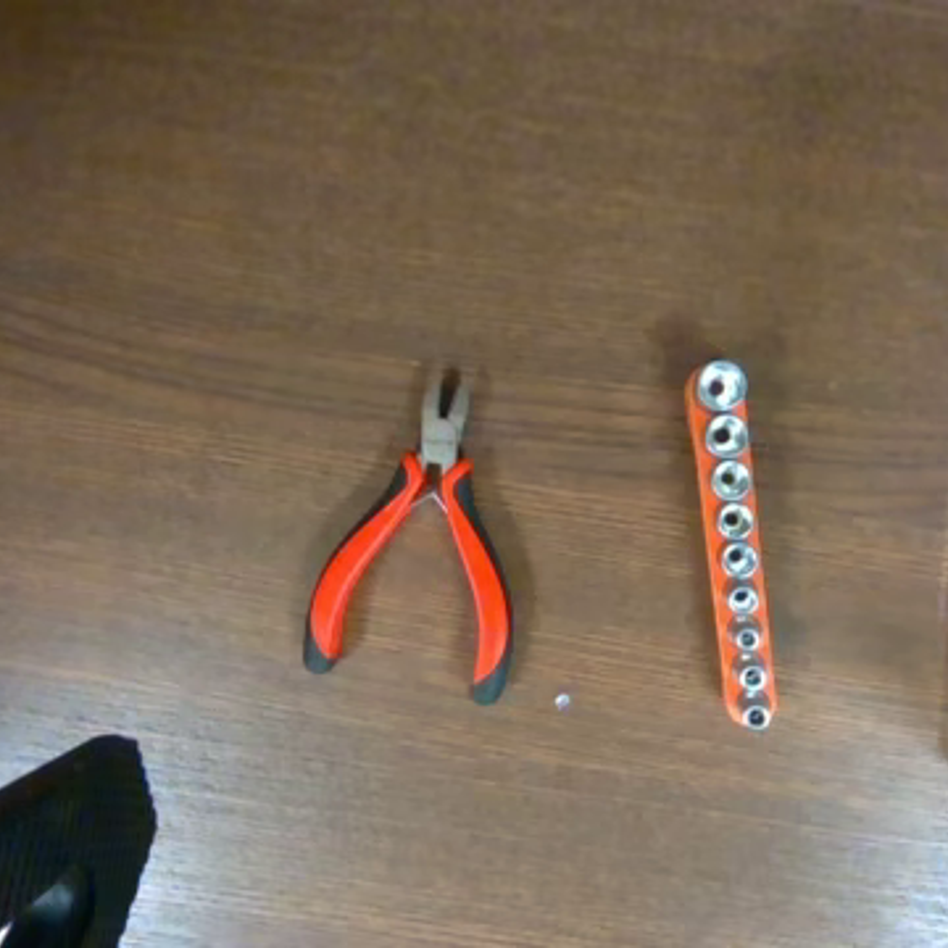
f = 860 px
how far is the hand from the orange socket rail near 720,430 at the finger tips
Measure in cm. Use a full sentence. The separation between the fingertips and the orange socket rail near 720,430 measures 19.5 centimeters.
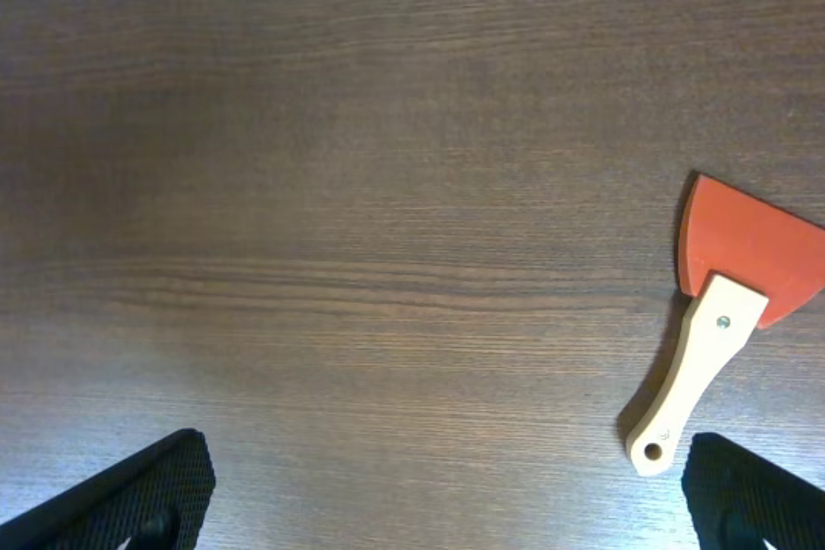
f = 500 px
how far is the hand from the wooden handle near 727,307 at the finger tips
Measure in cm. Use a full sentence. The separation between the fingertips and the wooden handle near 727,307 measures 26.1 centimeters.
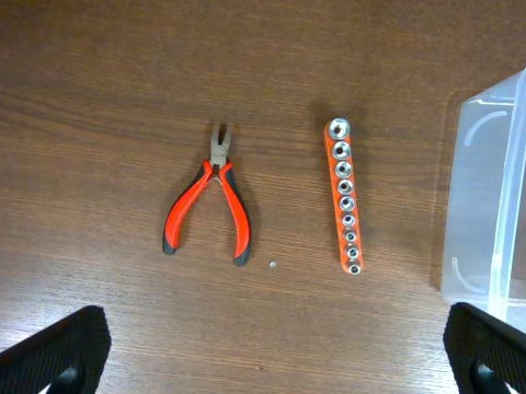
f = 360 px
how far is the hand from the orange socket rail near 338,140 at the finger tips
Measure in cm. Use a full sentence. The separation between the fingertips and the orange socket rail near 338,140 measures 19.2 centimeters.
